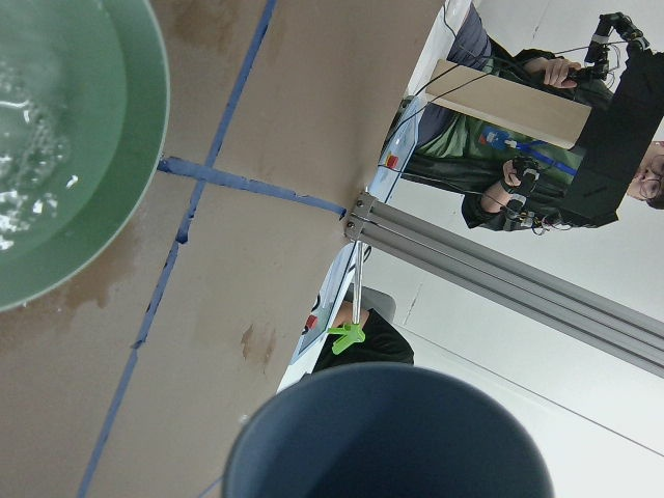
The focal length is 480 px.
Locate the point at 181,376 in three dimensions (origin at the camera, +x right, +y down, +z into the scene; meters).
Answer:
(-0.129, 0.109, 0.407)

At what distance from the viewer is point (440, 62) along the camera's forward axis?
125.7 centimetres

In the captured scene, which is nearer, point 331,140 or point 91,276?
point 91,276

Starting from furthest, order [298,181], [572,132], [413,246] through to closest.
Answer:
[572,132] > [413,246] > [298,181]

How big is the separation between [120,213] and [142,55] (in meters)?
0.062

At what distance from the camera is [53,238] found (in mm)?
184

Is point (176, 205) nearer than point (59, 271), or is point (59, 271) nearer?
point (59, 271)

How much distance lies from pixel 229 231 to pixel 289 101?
11.4cm

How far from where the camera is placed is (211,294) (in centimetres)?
39.4

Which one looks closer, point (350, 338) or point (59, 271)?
point (59, 271)

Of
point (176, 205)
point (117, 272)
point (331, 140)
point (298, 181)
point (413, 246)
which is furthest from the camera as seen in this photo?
point (413, 246)

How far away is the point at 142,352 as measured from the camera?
336mm

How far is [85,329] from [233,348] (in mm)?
232

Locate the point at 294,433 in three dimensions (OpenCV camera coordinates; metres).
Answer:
(-0.014, 0.067, 0.174)

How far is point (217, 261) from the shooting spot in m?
0.380

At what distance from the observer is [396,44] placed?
22.09 inches

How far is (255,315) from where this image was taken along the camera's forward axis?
50.9cm

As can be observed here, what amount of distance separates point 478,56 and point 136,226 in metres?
1.434

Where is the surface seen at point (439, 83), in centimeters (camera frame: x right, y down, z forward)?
(28.0, -43.3, 126.8)

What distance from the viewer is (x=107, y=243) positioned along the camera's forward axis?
0.620ft

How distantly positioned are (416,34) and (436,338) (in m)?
2.162

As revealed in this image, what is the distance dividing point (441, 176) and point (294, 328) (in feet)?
3.679

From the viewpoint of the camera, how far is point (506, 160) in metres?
1.559
